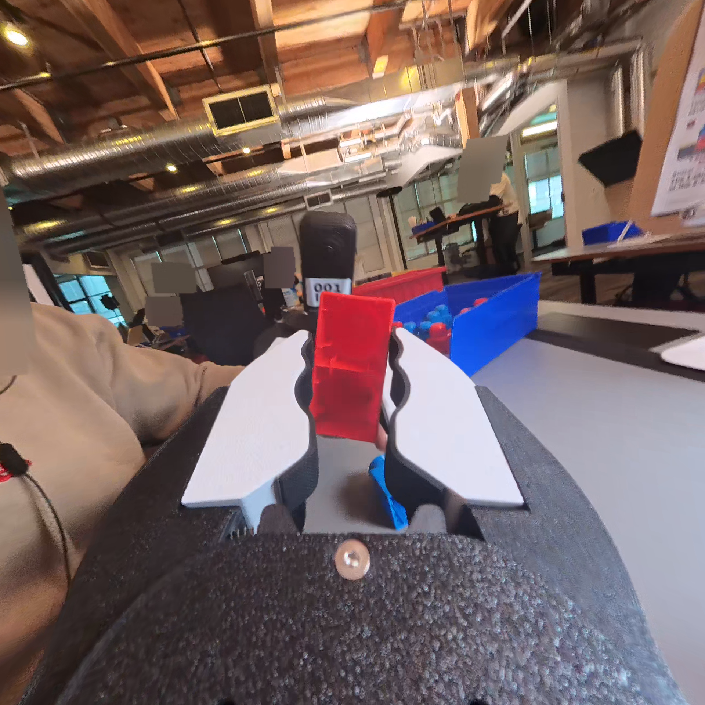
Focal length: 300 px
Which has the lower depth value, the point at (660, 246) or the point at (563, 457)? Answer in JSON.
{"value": "point at (563, 457)"}
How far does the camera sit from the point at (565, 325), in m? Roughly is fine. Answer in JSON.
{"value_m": 0.5}
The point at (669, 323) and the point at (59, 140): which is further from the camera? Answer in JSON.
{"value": "point at (59, 140)"}
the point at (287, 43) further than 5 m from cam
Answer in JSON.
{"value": false}
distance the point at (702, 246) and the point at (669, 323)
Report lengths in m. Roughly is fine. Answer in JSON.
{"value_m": 1.3}
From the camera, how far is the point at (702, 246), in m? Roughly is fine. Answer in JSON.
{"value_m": 1.2}
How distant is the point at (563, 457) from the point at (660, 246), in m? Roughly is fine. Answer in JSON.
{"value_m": 1.8}
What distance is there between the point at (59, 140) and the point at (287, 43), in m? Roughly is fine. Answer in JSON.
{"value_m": 2.7}
